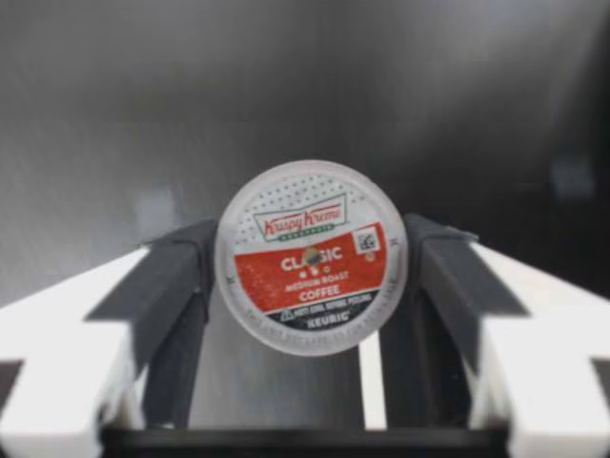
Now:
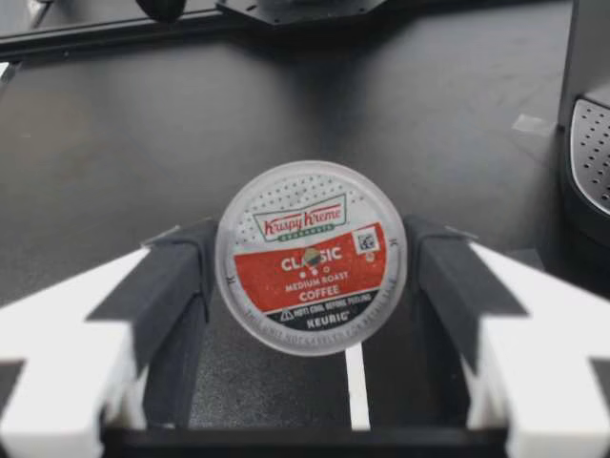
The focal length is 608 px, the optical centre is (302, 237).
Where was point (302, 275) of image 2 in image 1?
moved
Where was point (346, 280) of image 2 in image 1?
moved
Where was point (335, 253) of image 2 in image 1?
moved
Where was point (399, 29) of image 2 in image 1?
out of view
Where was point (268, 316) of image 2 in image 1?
moved
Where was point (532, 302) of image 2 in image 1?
on the gripper
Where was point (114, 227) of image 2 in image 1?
[73, 124]
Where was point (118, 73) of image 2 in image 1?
out of view
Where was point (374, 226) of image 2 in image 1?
moved
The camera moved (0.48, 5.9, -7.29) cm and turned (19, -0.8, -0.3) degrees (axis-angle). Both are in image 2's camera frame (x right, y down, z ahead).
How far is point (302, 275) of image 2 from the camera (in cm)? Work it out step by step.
Match in image 1: it moved, so can't triangulate
Estimated depth ≈ 12.0 cm
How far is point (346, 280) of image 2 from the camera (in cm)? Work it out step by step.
Match in image 1: it moved, so can't triangulate
Estimated depth ≈ 12.0 cm
